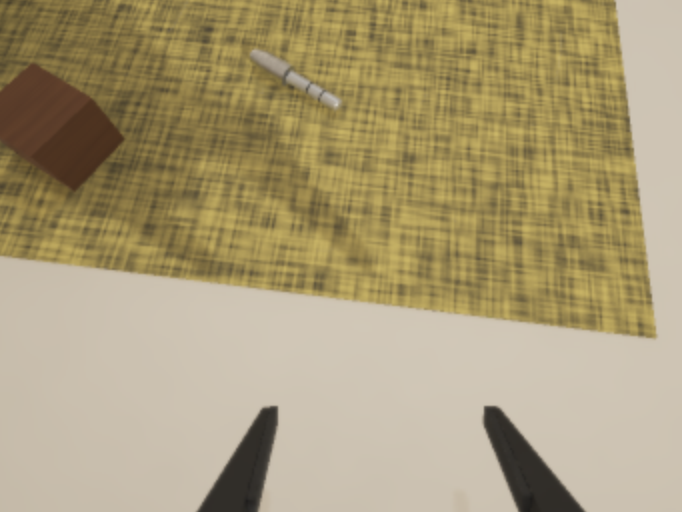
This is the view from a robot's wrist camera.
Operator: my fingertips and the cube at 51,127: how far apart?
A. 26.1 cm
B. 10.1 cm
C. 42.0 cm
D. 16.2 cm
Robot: D
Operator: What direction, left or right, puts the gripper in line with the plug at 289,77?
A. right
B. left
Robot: B
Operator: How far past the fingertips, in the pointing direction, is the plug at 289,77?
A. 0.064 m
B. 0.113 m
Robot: B
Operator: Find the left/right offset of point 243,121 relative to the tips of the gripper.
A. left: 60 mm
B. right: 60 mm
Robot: A
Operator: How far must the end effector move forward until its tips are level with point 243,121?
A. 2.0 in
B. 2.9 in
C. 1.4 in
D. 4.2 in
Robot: D
